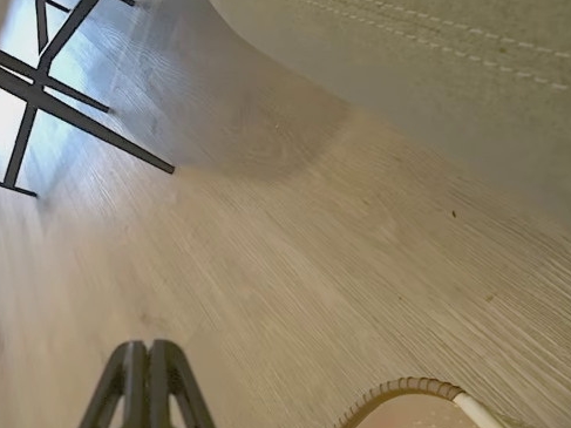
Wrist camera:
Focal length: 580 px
nearest to cam (point (x=22, y=296)|point (x=501, y=162)):
point (x=501, y=162)
nearest to cam (point (x=522, y=137)|point (x=514, y=327)):
point (x=522, y=137)
nearest to cam (point (x=432, y=95)|point (x=163, y=73)):
point (x=432, y=95)
point (x=233, y=209) distance from viewpoint:
93.2cm
point (x=432, y=95) ↔ point (x=522, y=137) distance:
4.4cm
Euclidean distance point (x=233, y=209) to point (x=163, y=73):
51.2cm
